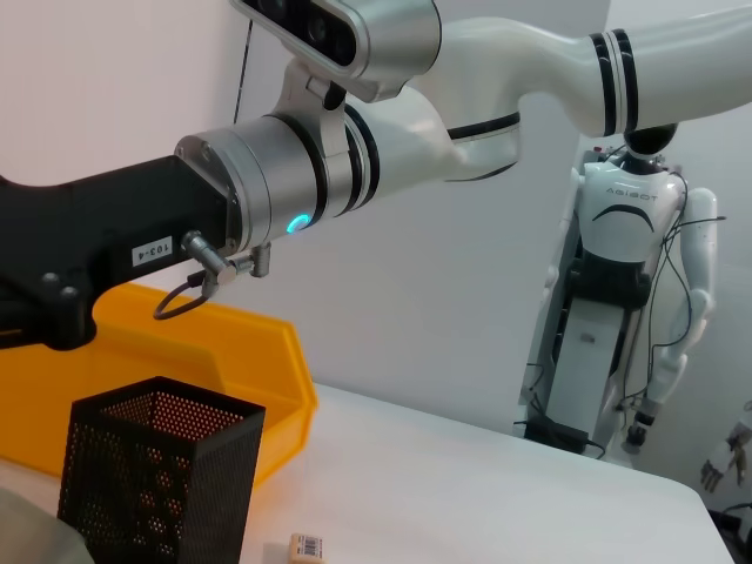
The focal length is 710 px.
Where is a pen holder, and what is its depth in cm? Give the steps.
Pixel: (159, 482)
Endpoints: (63, 461), (252, 487)
Apparent span = sqrt((252 - 63)^2 + (487 - 461)^2) = 191 px
Real span ≈ 9.8 cm
Distance = focal length * real span / apparent span = 710 * 9.8 / 191 = 36.4 cm
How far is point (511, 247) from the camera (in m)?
0.819
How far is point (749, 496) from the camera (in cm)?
272.8
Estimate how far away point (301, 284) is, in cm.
88.0
